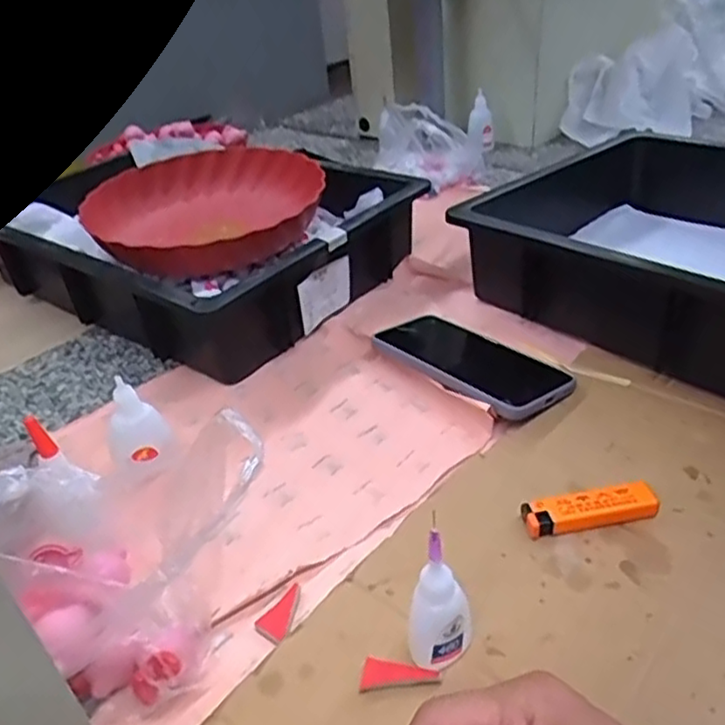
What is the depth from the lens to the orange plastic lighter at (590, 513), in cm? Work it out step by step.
Opposite edges: (523, 521), (656, 497)
Actual size across the line of sight ≈ 8.4 cm
Size in the image = √((656 − 523)² + (521 − 497)²) = 135 px
Focal length ≈ 690 px
Distance = focal length × actual size / size in the image = 690 × 8.4 / 135 = 42.9 cm
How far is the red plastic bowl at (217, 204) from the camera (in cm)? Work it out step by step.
Opposite edges: (85, 229), (324, 171)
Actual size across the line of sight ≈ 25.8 cm
Size in the image = √((324 − 85)² + (229 − 171)²) = 246 px
Distance = focal length × actual size / size in the image = 690 × 25.8 / 246 = 72.4 cm
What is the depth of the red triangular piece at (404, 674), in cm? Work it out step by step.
Opposite edges: (359, 681), (439, 672)
Actual size across the line of sight ≈ 4.2 cm
Size in the image = √((439 − 359)² + (681 − 672)²) = 81 px
Distance = focal length × actual size / size in the image = 690 × 4.2 / 81 = 35.8 cm
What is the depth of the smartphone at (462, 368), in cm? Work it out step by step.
Opposite edges: (383, 330), (554, 404)
Actual size across the line of sight ≈ 15.4 cm
Size in the image = √((554 − 383)² + (404 − 330)²) = 186 px
Distance = focal length × actual size / size in the image = 690 × 15.4 / 186 = 57.1 cm
